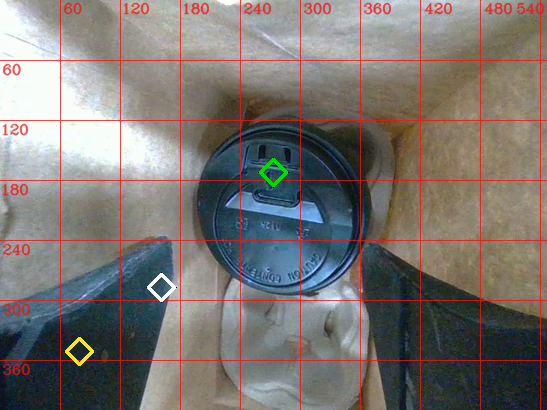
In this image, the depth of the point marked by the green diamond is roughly 18.4 cm.
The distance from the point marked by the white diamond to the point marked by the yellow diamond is 5.0 cm.
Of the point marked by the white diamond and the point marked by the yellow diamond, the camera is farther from the point marked by the white diamond.
